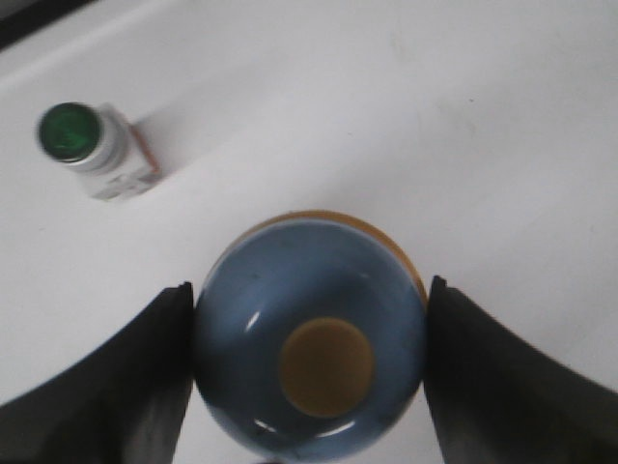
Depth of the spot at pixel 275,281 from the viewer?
Roughly 9.8 centimetres
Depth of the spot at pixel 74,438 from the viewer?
Roughly 6.5 centimetres
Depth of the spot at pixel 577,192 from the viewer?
Roughly 29.4 centimetres
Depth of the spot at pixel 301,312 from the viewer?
Roughly 9.6 centimetres
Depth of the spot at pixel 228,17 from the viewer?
Roughly 28.8 centimetres
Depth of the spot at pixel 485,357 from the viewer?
Roughly 8.5 centimetres
